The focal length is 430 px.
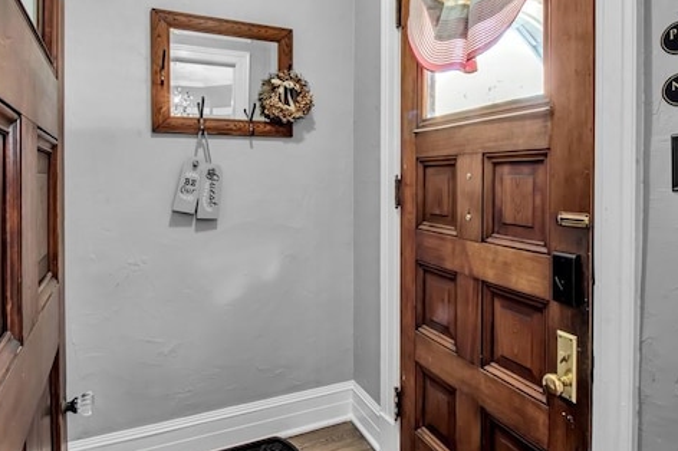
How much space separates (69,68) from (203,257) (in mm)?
910

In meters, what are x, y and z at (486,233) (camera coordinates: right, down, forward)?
(0.47, 0.02, 1.37)

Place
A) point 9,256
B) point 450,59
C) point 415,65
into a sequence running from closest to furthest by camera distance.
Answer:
point 9,256 < point 450,59 < point 415,65

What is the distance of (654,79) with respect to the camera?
88 centimetres

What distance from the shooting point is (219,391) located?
79.3 inches

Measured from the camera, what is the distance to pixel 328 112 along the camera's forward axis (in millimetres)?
2096

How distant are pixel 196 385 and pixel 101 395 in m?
0.36

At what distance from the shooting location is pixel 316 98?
6.77ft

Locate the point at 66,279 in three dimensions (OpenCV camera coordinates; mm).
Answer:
(-1048, 204, 1715)

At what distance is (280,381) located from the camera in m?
2.13

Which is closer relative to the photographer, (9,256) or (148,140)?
(9,256)

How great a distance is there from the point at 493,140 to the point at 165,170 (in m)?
1.32

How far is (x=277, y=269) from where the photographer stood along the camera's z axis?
208cm

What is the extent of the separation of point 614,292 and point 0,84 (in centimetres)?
120

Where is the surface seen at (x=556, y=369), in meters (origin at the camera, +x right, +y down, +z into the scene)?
(0.58, 0.38, 1.16)

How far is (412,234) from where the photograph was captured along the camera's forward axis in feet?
5.72

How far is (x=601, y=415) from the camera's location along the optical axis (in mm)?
1032

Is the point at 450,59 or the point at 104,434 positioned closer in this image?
the point at 450,59

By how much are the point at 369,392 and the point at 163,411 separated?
924 millimetres

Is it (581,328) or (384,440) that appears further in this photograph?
(384,440)

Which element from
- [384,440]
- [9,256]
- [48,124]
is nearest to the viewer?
[9,256]

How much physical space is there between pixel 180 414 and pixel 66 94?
1.40m

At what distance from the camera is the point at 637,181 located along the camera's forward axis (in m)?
0.92
